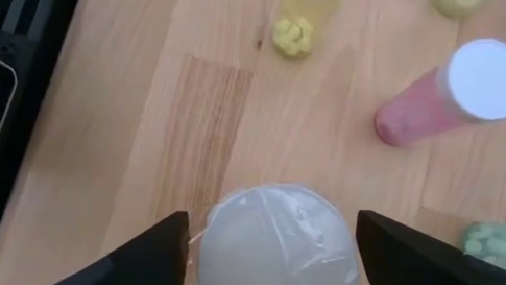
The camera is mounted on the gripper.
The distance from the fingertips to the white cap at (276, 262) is 0.021 m.
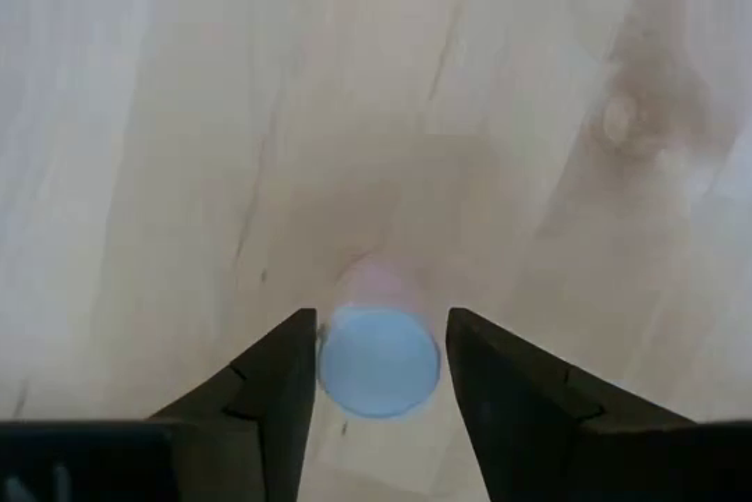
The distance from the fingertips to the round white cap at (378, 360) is 0.017 m.
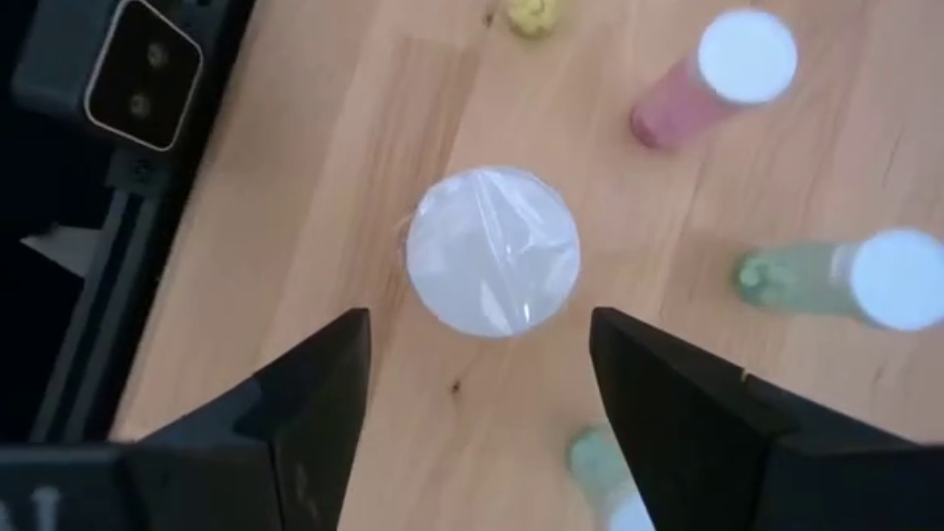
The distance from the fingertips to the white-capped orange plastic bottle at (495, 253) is 0.029 m.
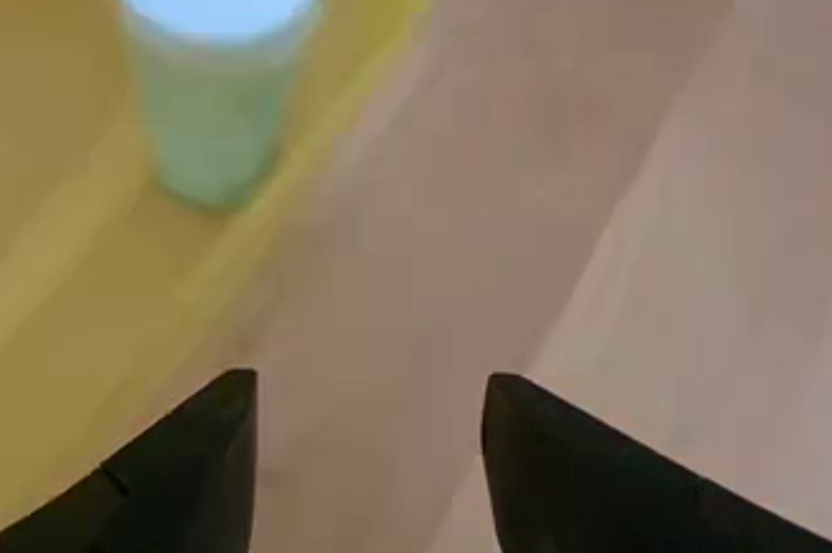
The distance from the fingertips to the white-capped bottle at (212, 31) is 0.053 m.
